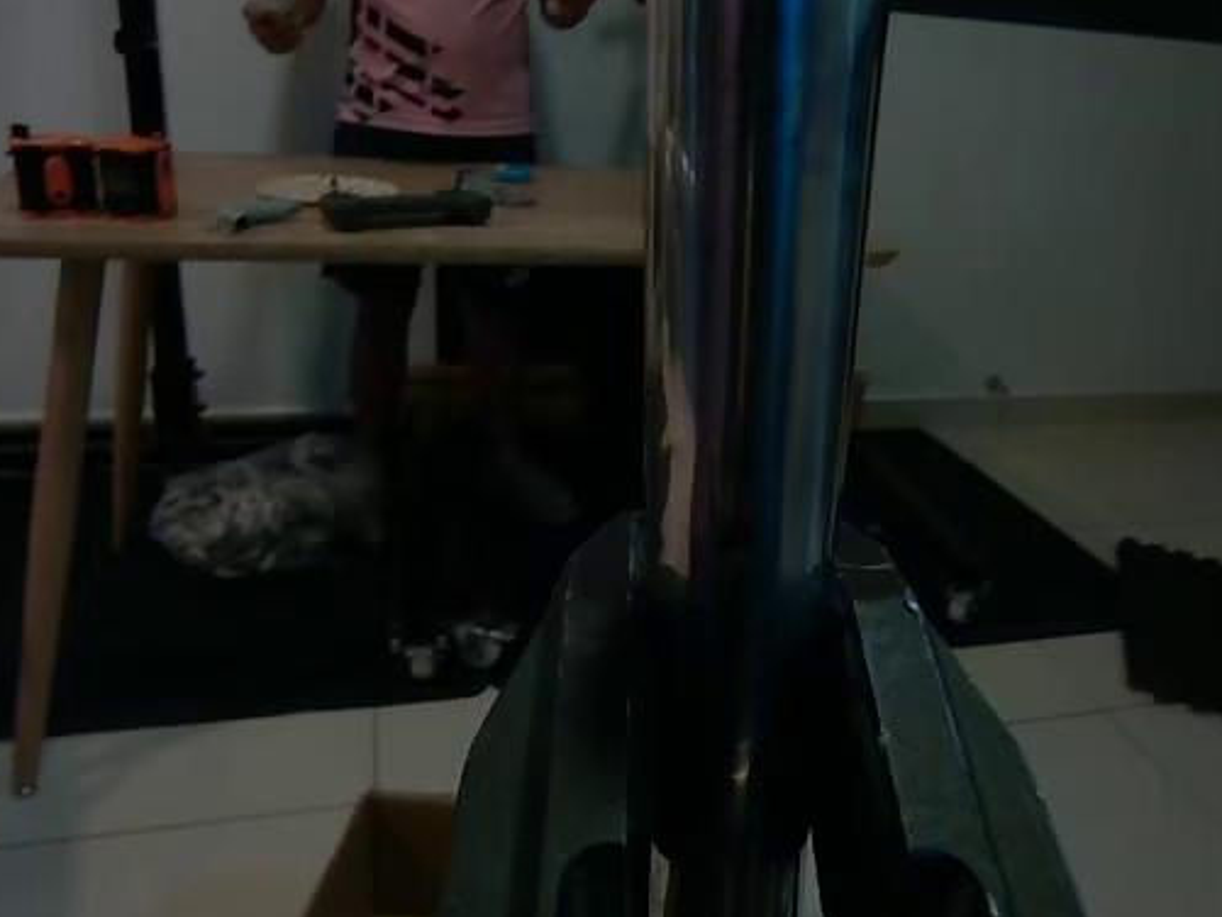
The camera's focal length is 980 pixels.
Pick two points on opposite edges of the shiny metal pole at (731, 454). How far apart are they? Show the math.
Real size ≈ 1.6 cm
Edges: (648, 448), (840, 462)
Size in pixels = √((840 - 648)² + (462 - 448)²) = 193 px
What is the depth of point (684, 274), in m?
0.073
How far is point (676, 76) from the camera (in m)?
0.071
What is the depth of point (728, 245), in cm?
7.1
